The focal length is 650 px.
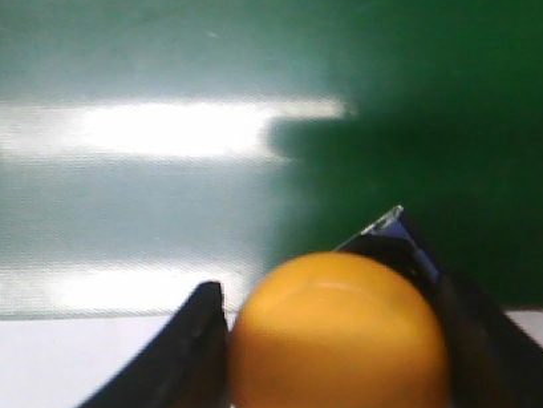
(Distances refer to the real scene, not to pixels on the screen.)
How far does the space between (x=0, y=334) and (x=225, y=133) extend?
0.524 ft

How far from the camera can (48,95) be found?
0.228 meters

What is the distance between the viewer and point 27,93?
0.748ft

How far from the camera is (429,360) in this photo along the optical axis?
0.102 m

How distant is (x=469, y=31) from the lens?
0.700ft

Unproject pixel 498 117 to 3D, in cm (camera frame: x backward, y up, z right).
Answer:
(-21.6, 2.9, 7.7)

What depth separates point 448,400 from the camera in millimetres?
103

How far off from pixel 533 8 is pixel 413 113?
53mm

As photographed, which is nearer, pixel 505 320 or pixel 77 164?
pixel 505 320

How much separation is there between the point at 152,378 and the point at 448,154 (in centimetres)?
15.7

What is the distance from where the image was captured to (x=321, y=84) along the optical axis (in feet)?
0.721

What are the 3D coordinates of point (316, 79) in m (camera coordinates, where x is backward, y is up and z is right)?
(-0.220, 0.042, 0.015)

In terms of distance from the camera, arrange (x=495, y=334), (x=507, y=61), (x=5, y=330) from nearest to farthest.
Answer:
1. (x=495, y=334)
2. (x=507, y=61)
3. (x=5, y=330)

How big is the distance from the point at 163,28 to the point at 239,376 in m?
0.148

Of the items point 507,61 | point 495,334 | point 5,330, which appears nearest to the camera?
point 495,334

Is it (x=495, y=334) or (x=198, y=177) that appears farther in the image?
(x=198, y=177)

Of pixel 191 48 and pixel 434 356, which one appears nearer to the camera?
pixel 434 356

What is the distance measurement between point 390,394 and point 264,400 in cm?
1.9

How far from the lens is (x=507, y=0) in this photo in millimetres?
211

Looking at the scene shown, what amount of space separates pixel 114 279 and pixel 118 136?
4.9 cm

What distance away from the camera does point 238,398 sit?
4.19 inches

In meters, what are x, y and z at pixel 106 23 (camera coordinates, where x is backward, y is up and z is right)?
(-0.223, 0.061, -0.055)

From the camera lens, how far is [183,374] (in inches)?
3.39
